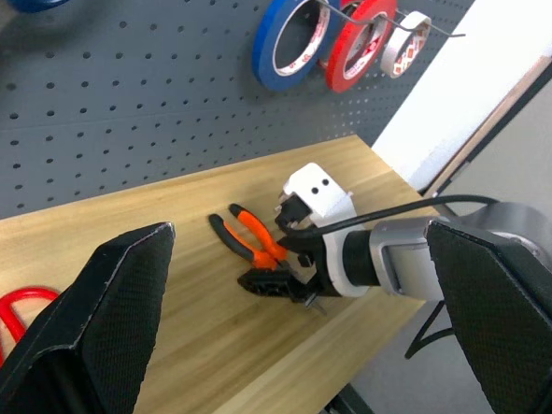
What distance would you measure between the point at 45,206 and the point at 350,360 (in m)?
0.33

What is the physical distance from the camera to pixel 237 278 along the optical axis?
384mm

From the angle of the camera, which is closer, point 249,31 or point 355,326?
point 249,31

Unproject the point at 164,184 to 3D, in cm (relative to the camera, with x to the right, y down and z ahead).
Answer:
(-12.9, -2.6, 42.5)

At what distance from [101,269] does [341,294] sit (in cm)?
27.2

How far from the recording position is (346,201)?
0.32m

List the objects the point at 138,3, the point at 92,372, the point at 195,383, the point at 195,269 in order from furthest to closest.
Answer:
the point at 195,269, the point at 195,383, the point at 138,3, the point at 92,372

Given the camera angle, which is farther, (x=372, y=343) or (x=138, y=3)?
(x=372, y=343)

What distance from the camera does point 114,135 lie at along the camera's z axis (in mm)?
333

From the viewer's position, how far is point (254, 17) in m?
0.33

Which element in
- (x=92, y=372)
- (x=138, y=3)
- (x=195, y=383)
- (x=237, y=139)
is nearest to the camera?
(x=92, y=372)

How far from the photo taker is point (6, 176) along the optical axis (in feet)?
0.96

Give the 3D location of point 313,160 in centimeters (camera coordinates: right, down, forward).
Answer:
(5.8, -7.3, 58.1)

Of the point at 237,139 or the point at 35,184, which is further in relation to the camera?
the point at 237,139

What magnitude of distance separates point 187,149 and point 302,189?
0.553ft

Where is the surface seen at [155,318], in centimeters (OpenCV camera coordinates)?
(-2.9, 2.7, 8.7)

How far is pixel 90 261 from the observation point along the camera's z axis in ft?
0.24

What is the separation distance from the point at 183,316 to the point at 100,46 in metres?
0.23

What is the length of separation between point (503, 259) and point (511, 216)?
20.5 centimetres

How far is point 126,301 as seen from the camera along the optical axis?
0.07 meters

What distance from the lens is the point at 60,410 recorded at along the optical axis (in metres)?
0.06

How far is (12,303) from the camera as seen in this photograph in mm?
283

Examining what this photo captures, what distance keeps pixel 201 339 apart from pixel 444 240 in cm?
27.7
